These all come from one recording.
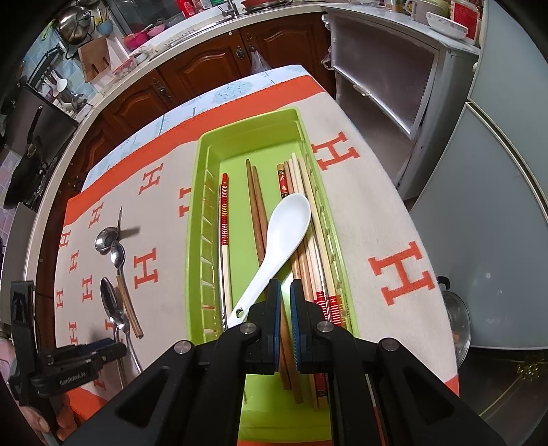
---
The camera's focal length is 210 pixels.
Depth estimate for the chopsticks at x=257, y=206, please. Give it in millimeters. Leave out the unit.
210
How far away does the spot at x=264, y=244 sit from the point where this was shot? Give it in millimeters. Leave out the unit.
189
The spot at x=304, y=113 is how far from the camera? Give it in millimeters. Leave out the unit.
255
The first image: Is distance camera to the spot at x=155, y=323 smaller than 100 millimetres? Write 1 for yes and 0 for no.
0
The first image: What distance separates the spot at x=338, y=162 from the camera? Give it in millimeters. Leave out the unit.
214
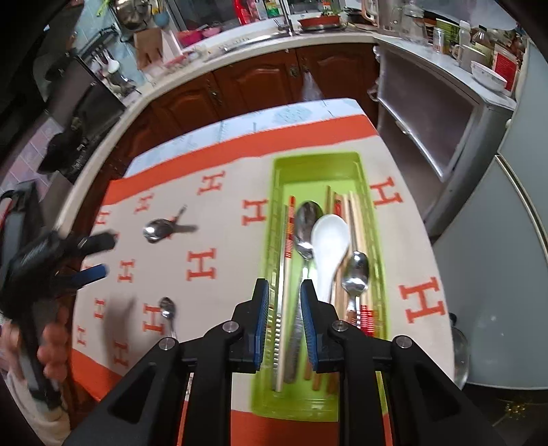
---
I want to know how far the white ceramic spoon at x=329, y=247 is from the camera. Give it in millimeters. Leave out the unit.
220
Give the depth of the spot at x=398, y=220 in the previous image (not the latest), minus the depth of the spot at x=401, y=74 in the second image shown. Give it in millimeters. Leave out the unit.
-347
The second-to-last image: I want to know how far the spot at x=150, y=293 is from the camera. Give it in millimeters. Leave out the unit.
201
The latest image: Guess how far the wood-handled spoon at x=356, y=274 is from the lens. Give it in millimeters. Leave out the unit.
200
